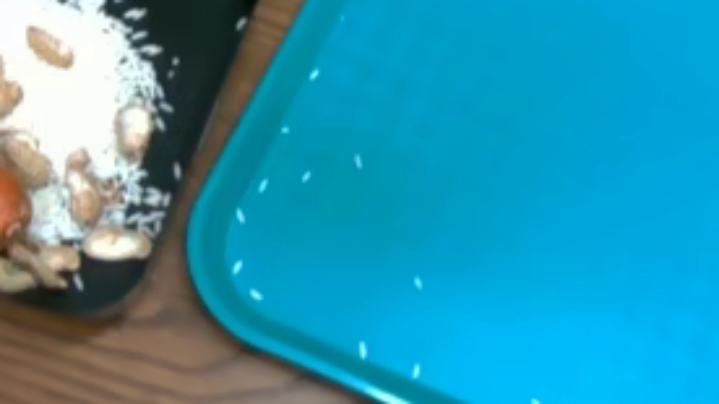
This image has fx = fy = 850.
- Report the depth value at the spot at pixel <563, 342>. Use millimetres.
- Around 355 mm.
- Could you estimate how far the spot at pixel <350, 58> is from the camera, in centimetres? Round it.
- 39 cm.
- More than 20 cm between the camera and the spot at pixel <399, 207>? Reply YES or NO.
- YES
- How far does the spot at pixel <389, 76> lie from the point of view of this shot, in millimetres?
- Somewhere near 393 mm.
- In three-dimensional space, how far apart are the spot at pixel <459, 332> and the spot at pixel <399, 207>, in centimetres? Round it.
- Looks like 6 cm.
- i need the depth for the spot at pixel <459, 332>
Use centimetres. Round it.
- 35 cm from the camera.
